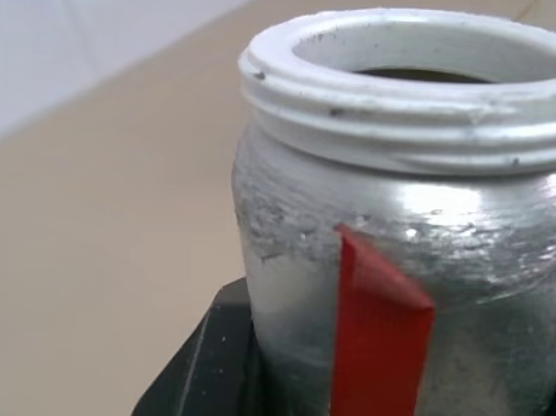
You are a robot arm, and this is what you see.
Length of the straight line joining the surface at (344, 17) and the surface at (546, 386)? Roughly is fine.
2 inches
Compute the depth of the surface at (281, 406) in camera coordinates.
A: 1 inch
B: 3 inches
B: 3 inches
What's the depth to the surface at (552, 215)?
A: 2 inches
B: 4 inches
A: 2 inches
How far is the surface at (344, 17) from me, looking through this camera?
A: 9 inches
B: 2 inches
C: 5 inches
D: 3 inches
D: 3 inches
Can you tell how far the surface at (472, 399) is from the camera?
A: 2 inches
B: 4 inches
A: 2 inches
